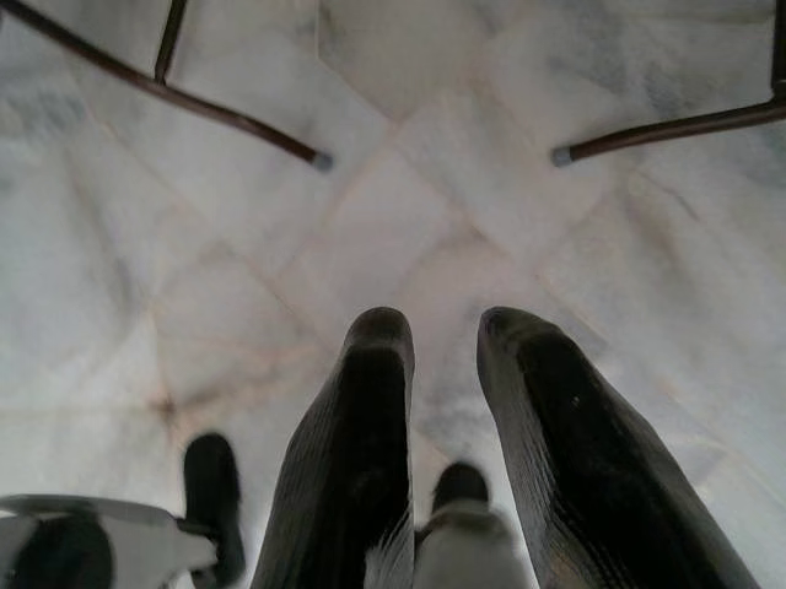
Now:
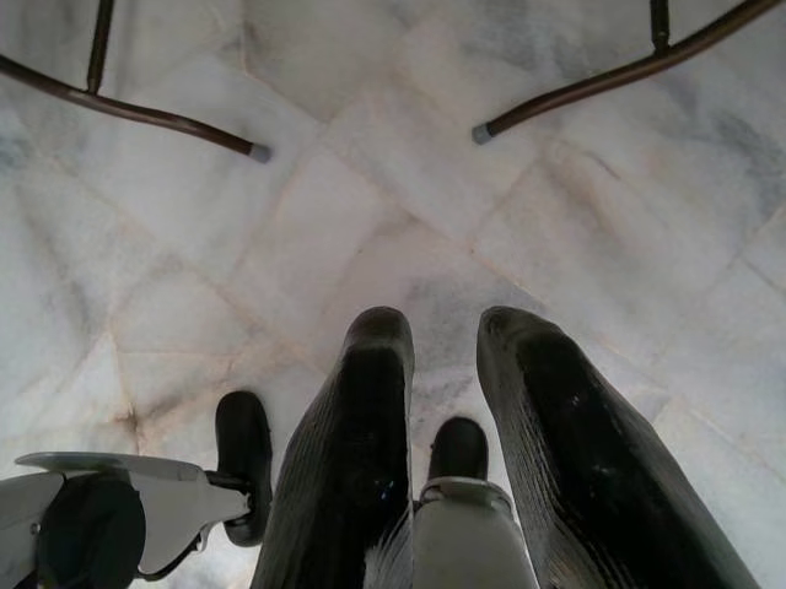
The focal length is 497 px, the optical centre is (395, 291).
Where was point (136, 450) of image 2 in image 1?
[168, 443]
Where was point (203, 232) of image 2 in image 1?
[257, 223]
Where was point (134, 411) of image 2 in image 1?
[170, 400]
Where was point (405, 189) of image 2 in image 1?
[474, 204]
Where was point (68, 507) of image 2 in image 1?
moved
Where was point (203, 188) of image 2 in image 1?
[261, 176]
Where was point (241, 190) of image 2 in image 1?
[301, 184]
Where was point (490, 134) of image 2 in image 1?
[571, 158]
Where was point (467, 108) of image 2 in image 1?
[547, 127]
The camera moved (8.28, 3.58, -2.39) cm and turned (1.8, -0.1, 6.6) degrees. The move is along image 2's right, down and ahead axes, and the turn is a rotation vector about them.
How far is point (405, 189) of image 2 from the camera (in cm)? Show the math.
Same point in image 1: (474, 204)
Lens distortion: small
Without the rotation = (474, 204) rotated by (-1.8, 0.1, -6.6) degrees = (465, 211)
Disparity in x = 465 − 405 = 60 px
Pixels from centre = 465 − 395 = 70 px
Depth = (focal length × move right − pixels from centre × move ahead) / disparity = (497 × 8.28 − 70 × (-2.39)) / 60 = (4115.16 − (-167.3)) / 60 = 4282.46 / 60 = 71.4 cm
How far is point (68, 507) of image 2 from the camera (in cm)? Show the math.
Same point in image 1: it moved, so can't triangulate
Depth by eye ≈ 30.9 cm
